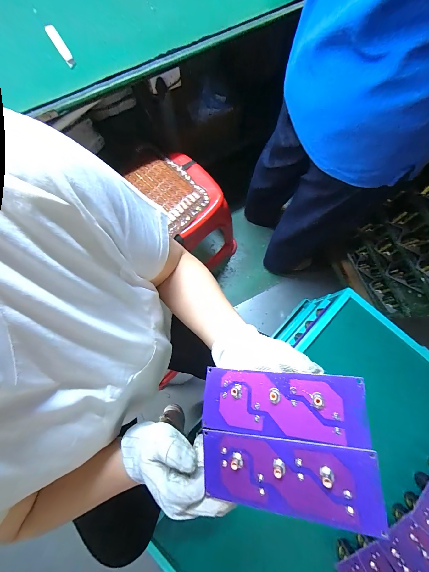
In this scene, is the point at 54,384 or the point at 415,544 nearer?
the point at 54,384

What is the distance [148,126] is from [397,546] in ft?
5.894

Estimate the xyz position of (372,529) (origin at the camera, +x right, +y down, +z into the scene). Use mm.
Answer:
(110, 169, 163)

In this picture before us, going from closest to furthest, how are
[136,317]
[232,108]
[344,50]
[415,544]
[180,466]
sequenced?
1. [180,466]
2. [136,317]
3. [344,50]
4. [415,544]
5. [232,108]

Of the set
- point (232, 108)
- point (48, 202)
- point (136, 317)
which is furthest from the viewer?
point (232, 108)

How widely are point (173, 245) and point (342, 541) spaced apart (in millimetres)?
808

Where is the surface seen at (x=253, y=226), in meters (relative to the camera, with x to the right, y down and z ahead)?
(0.205, -0.317, 1.246)

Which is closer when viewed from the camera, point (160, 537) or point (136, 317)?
point (136, 317)

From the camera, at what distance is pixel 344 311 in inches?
28.51

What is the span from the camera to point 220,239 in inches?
46.57

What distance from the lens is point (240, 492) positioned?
19.9 cm

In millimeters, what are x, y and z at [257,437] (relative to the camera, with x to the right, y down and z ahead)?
(37, 131, 202)

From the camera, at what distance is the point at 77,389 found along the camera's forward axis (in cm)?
22.2

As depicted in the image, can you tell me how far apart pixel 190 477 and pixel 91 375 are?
0.130 m

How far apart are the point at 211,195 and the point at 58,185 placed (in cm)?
65.1

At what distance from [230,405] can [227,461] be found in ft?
0.146

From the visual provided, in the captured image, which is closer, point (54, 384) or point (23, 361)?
point (23, 361)

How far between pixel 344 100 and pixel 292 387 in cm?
43.5

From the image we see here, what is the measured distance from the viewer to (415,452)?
637mm

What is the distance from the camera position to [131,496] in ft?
1.942

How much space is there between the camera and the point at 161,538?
1.886 ft

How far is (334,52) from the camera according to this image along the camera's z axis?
0.349 metres

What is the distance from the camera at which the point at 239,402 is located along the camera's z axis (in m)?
0.218
